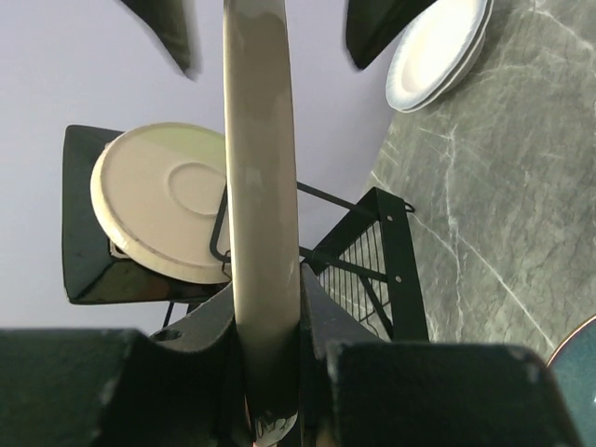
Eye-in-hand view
- Roughly how far is point (377, 365) from point (126, 228) in the actual scene in mm? Tell me briefly.
- That's roughly 335mm.
- Roughly how far is point (570, 89) from point (489, 241) in the actual scene in mm? Tell me briefly.
- That's roughly 170mm.
- Roughly how far is point (23, 311) from point (74, 244) in the actual scene in mm? Tell me briefly.
- That's roughly 451mm.
